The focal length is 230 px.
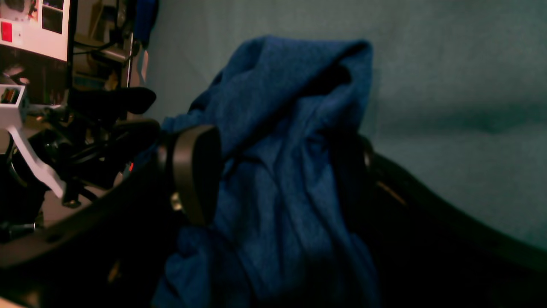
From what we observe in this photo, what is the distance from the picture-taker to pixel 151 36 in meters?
0.550

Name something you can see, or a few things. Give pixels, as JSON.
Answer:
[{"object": "t-shirt", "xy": [282, 128]}]
